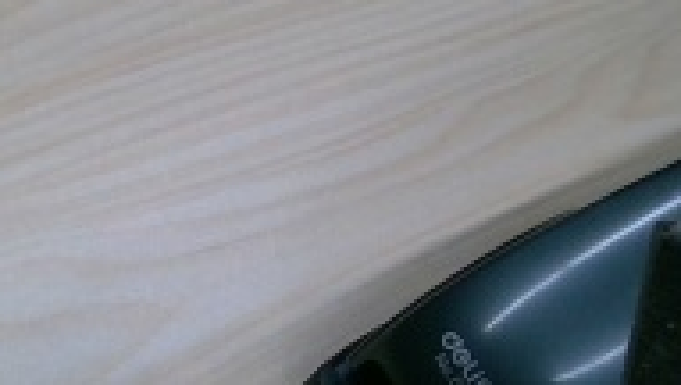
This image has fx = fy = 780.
pixel (x=197, y=176) camera depth	23.7 cm.
pixel (x=557, y=229) camera depth	20.0 cm.
pixel (x=197, y=51) camera depth	26.6 cm.
